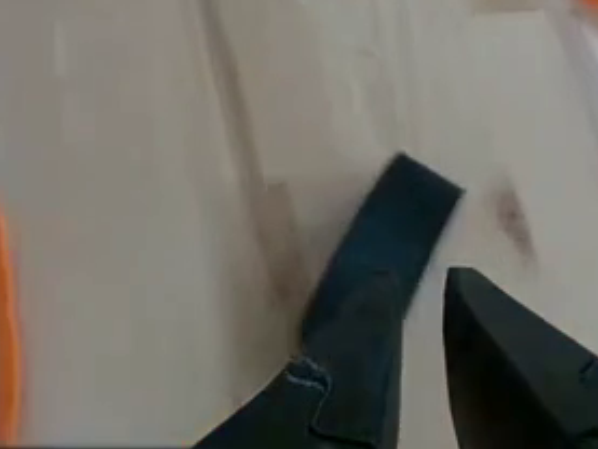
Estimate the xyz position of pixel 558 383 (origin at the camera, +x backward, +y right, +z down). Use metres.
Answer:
(-0.068, 0.026, 0.016)

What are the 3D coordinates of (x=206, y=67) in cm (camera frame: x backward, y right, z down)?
(-19.1, -2.5, -4.3)

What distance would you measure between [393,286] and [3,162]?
0.378ft

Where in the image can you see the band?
(409, 212)

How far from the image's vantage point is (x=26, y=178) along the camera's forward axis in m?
0.174

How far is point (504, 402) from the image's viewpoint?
7.6cm

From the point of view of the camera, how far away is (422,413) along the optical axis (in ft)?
0.555

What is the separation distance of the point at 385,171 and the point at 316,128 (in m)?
0.028

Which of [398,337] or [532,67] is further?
[532,67]

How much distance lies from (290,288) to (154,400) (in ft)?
0.132

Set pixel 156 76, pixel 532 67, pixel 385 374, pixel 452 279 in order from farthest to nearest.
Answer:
pixel 532 67
pixel 156 76
pixel 452 279
pixel 385 374

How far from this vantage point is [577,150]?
7.95 inches

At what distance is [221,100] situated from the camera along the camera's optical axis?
18.9cm

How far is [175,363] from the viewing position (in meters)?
0.165

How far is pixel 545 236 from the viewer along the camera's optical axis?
190 mm

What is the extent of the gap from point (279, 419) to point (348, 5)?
166 millimetres

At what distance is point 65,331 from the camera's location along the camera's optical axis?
0.536 ft

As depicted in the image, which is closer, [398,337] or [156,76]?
[398,337]
